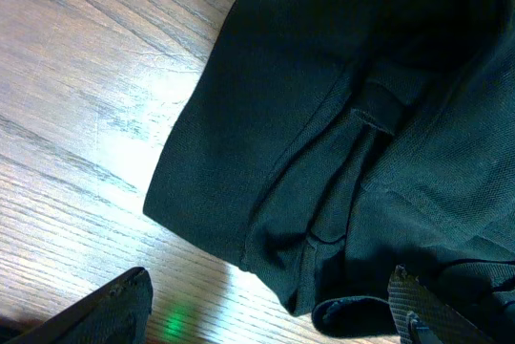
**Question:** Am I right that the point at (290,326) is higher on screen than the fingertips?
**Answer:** no

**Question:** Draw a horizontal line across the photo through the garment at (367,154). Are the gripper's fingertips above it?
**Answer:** no

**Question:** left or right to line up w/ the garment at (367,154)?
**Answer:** right

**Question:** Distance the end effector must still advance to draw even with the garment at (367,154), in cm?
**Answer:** 6.7

